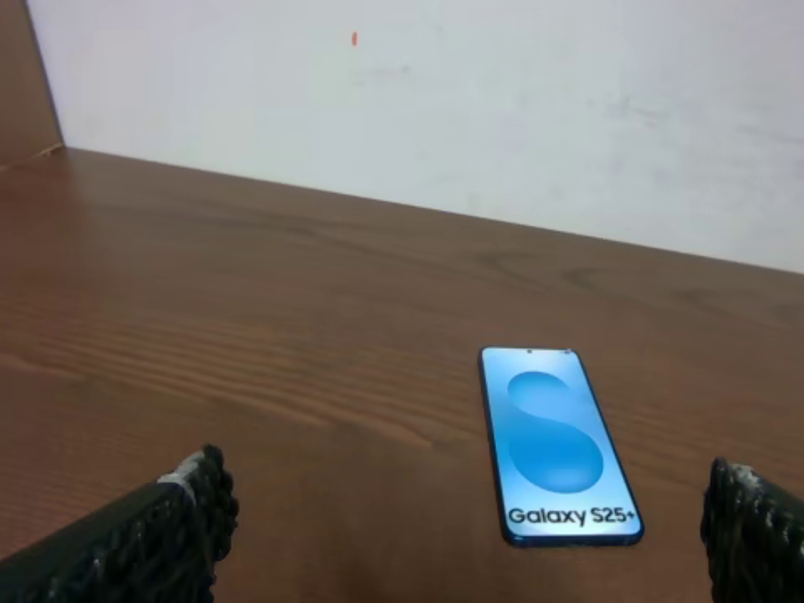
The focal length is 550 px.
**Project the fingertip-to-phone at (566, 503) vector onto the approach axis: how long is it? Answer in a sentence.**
To be level with the phone at (566, 503), the gripper must still advance 14.2 centimeters.

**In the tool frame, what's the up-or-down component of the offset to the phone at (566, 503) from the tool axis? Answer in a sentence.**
Aligning the fingers with the phone at (566, 503), as seen in the wrist camera, takes a vertical move of 15.1 centimeters down.

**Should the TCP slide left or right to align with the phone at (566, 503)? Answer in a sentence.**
The phone at (566, 503) is positioned to the gripper's right.

